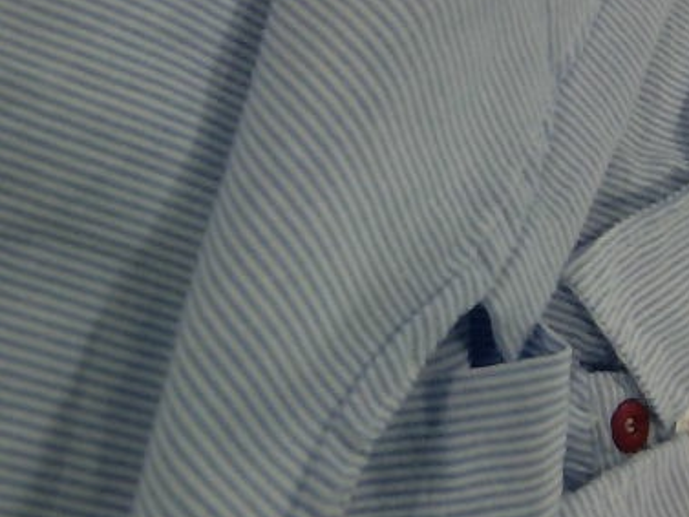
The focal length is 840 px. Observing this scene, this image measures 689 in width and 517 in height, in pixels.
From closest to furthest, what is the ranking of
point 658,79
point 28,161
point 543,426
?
point 28,161 → point 543,426 → point 658,79

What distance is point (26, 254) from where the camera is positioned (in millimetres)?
150

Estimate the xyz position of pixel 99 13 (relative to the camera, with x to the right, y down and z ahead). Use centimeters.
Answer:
(-4.6, -4.6, 15.4)

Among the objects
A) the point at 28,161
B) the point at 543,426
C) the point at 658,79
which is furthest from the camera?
the point at 658,79

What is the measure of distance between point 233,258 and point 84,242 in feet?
0.09

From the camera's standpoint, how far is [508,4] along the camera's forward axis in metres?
0.18

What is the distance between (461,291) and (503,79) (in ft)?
0.16

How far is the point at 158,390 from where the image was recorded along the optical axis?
0.16 m

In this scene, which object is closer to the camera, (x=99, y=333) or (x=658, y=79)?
(x=99, y=333)

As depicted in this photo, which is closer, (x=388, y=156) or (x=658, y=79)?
(x=388, y=156)

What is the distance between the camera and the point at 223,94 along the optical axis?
0.17 metres

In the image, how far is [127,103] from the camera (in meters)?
0.15

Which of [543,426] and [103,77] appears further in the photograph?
[543,426]

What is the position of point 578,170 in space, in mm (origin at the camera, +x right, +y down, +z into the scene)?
(52, -20, 190)

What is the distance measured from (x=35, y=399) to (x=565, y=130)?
0.12m

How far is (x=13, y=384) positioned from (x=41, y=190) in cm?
3.5

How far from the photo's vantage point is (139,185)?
15.6 centimetres

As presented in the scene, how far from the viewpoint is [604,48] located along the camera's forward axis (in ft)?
0.65

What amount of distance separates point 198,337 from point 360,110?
0.05m

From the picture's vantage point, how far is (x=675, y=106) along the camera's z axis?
22.7 cm

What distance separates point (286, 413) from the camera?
0.15 metres

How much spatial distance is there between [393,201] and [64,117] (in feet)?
0.20

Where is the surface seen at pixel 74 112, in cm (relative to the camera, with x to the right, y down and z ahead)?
(-4.9, -2.7, 15.0)
